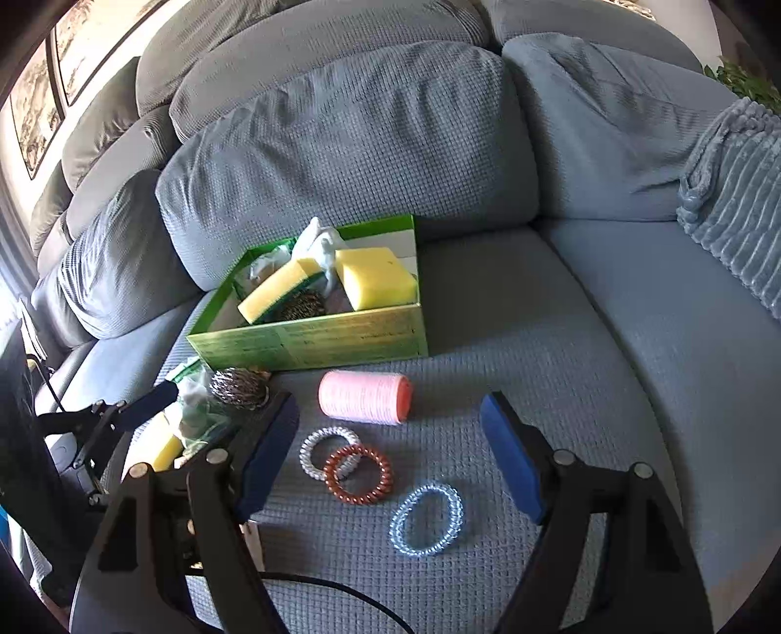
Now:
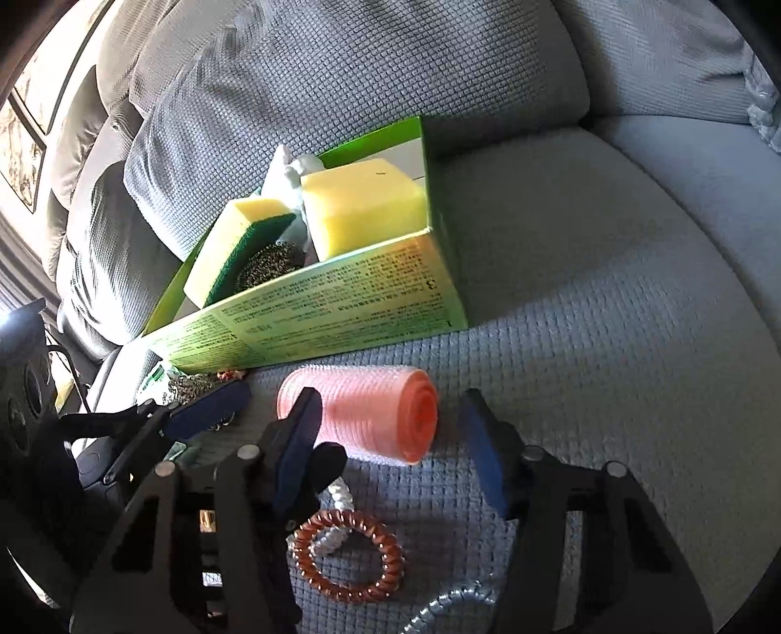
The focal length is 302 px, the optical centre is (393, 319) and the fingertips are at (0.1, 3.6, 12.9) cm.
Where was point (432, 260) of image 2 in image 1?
[416, 320]
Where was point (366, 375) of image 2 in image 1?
[376, 377]
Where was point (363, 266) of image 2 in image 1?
[379, 318]
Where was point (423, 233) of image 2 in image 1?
[414, 306]
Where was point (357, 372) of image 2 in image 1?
[370, 375]
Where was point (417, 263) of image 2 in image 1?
[407, 320]
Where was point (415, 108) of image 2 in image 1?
[411, 209]
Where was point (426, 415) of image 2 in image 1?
[406, 399]
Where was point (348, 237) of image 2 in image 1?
[370, 300]
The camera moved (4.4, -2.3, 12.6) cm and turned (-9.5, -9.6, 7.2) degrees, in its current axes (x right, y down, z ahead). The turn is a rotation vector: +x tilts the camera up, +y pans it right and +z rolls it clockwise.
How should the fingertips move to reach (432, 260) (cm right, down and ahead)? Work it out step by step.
Match in image 1: (416, 320)
Lens distortion: small
Corrected for the turn = (416, 320) rotated by (9.5, 9.6, -7.2) degrees = (465, 263)
Disparity in x = 465 − 432 = 33 px
Pixels from centre = 465 − 393 = 72 px
Depth = (focal length × move right − pixels from centre × move ahead) ÷ disparity = (302 × 4.4 − 72 × 12.6) ÷ 33 = (1328.8 − 907.2) ÷ 33 = 421.6 ÷ 33 = 12.8 cm
Right of the camera = (x − centre x) × depth ÷ focal length = (432 − 393) × 12.8 ÷ 302 = 1.7 cm
Down from the camera = (y − centre y) × depth ÷ focal length = (260 − 319) × 12.8 ÷ 302 = -2.5 cm
Offset = (right, down, depth) − fingertips = (1.7, -2.5, 12.8) − (0.1, 3.6, 12.9) = (1.6, -6.1, -0.1) cm
Between the fingers? no
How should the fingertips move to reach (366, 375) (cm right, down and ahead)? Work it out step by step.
Match in image 1: (376, 377)
Lens distortion: small
Corrected for the turn = (376, 377) rotated by (9.5, 9.6, -7.2) degrees = (431, 325)
Disparity in x = 431 − 366 = 65 px
Pixels from centre = 431 − 393 = 38 px
Depth = (focal length × move right − pixels from centre × move ahead) ÷ disparity = (302 × 4.4 − 38 × 12.6) ÷ 65 = (1328.8 − 478.8) ÷ 65 = 850 ÷ 65 = 13.1 cm
Right of the camera = (x − centre x) × depth ÷ focal length = (366 − 393) × 13.1 ÷ 302 = -1.2 cm
Down from the camera = (y − centre y) × depth ÷ focal length = (375 − 319) × 13.1 ÷ 302 = 2.4 cm
Offset = (right, down, depth) − fingertips = (-1.2, 2.4, 13.1) − (0.1, 3.6, 12.9) = (-1.3, -1.2, 0.2) cm
Between the fingers? maybe
